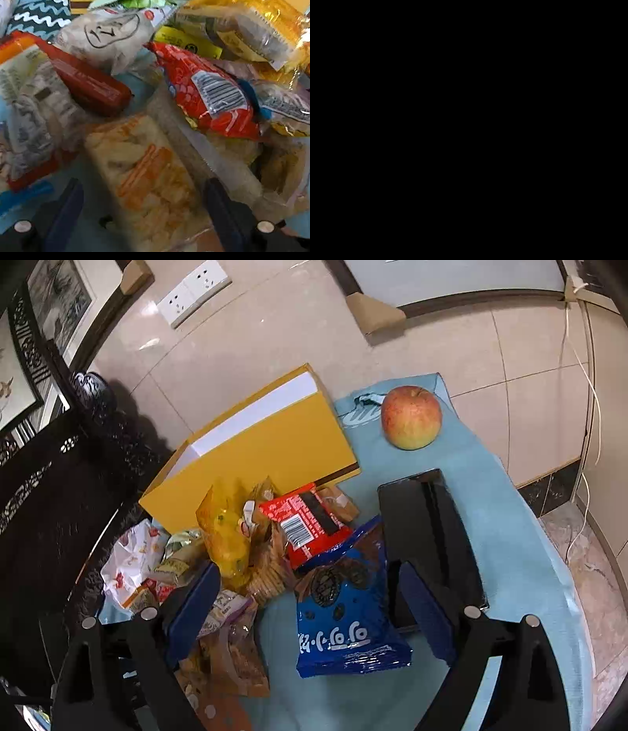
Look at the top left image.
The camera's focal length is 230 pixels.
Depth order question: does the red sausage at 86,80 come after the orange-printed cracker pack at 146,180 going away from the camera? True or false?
True.
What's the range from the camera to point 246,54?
Approximately 135 millimeters.
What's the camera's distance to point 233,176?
Approximately 125 millimeters.
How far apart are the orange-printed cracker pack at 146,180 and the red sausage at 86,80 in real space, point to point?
Roughly 85 millimeters in a straight line.
